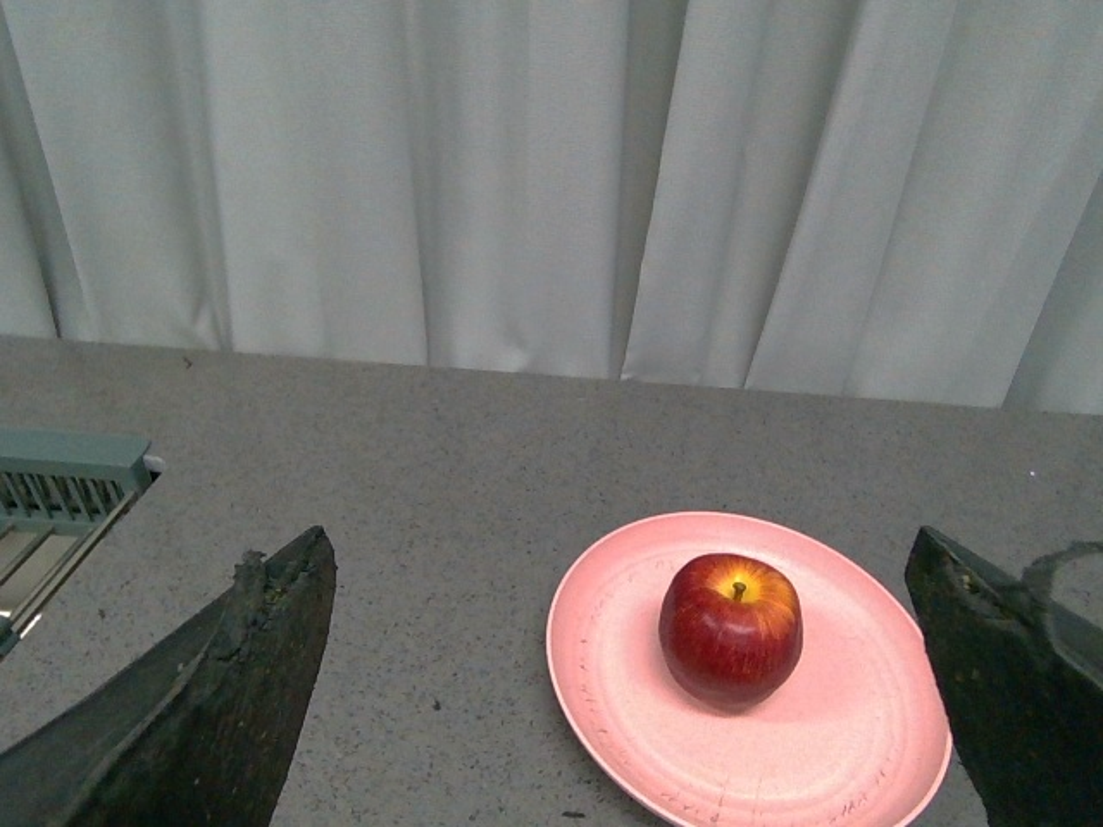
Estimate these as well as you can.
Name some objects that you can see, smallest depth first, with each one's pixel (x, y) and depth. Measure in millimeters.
1. red apple: [731, 631], 352 mm
2. pink plate: [859, 734], 377 mm
3. gray plastic dish rack: [61, 493], 581 mm
4. white curtain: [876, 198], 583 mm

